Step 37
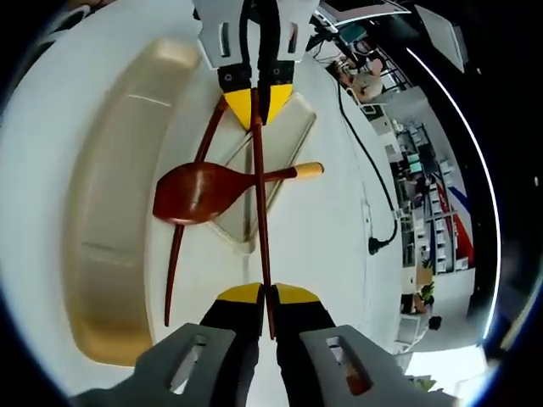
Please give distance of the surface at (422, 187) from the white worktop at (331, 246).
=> 4.528 m
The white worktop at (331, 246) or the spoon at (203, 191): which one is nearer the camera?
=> the spoon
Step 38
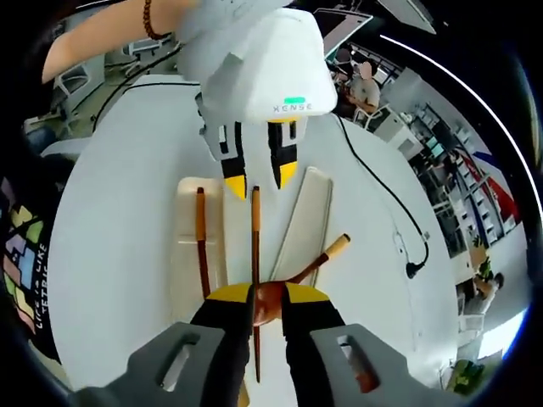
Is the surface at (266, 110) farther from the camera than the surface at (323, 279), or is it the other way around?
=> the surface at (323, 279)
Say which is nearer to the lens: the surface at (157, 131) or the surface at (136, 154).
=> the surface at (136, 154)
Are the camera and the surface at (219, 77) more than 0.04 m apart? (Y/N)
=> Y
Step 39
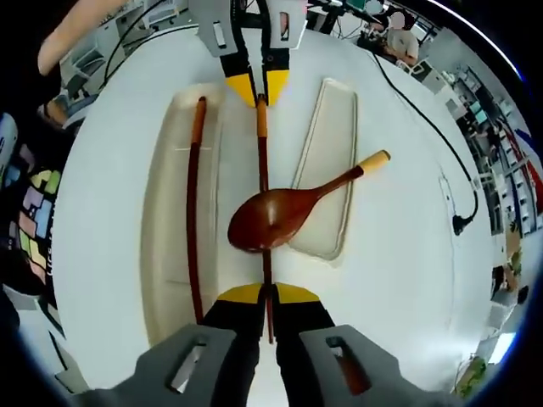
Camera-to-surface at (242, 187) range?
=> 0.140 m
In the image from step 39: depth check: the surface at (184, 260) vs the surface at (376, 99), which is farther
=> the surface at (376, 99)
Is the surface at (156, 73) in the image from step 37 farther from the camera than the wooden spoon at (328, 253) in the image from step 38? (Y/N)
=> N
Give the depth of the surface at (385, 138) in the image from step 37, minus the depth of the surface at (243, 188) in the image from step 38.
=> 2.306 m
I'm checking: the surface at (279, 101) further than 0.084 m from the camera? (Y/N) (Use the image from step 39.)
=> Y
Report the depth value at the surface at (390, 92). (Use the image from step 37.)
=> 3.732 m
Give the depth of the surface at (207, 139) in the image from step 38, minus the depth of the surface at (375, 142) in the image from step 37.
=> -0.485 m
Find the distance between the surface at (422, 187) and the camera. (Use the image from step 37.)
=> 3.033 m
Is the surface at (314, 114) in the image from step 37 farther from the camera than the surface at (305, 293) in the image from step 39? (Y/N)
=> Y
